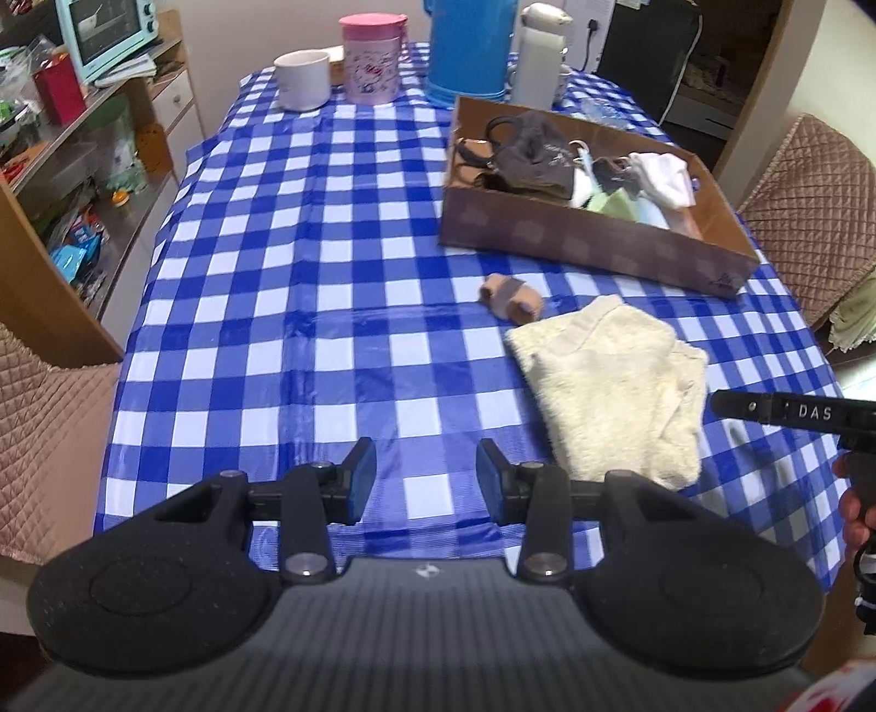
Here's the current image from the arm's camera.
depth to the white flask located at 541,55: 46.1 cm
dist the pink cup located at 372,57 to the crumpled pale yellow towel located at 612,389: 53.0 cm
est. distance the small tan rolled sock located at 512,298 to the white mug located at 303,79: 45.1 cm
